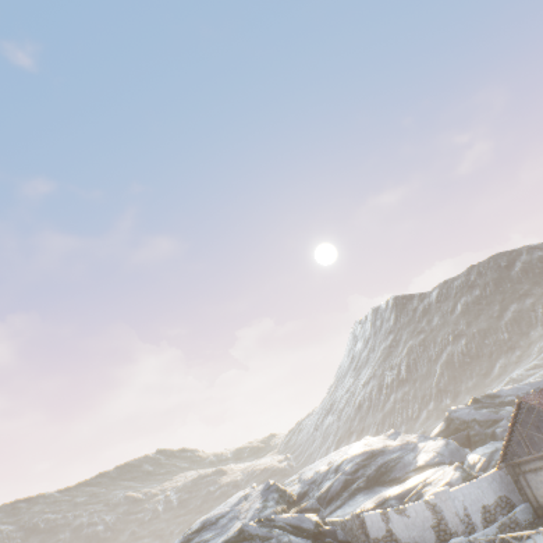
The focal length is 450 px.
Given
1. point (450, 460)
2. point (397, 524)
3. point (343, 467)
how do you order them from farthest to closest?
point (343, 467)
point (450, 460)
point (397, 524)

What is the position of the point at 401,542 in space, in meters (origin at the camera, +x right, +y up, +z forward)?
(6.96, -14.61, 23.39)

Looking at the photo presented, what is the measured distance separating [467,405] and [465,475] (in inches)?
691

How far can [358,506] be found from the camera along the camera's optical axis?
102ft

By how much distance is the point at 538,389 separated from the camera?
24573mm

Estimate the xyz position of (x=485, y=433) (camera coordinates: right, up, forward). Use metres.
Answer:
(19.27, -14.84, 39.77)

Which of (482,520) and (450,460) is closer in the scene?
(482,520)

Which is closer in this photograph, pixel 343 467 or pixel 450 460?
pixel 450 460

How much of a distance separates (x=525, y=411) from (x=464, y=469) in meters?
7.84

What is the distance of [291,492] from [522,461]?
778 inches

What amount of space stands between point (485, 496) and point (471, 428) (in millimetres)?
20302

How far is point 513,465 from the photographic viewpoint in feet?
78.2

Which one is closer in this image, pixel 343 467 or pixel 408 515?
pixel 408 515

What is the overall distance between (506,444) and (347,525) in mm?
10700

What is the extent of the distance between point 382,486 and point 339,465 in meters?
4.88

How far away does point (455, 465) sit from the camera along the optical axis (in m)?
28.7

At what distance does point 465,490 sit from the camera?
73.6 feet

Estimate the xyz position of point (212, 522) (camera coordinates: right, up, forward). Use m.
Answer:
(-4.61, -19.72, 34.00)

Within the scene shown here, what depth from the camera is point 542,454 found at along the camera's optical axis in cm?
2255

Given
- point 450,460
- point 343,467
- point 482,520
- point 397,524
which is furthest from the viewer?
point 343,467

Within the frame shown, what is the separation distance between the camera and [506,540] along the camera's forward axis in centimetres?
2125

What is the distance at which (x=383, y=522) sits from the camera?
2430cm

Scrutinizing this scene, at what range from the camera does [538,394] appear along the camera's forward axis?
23.8m
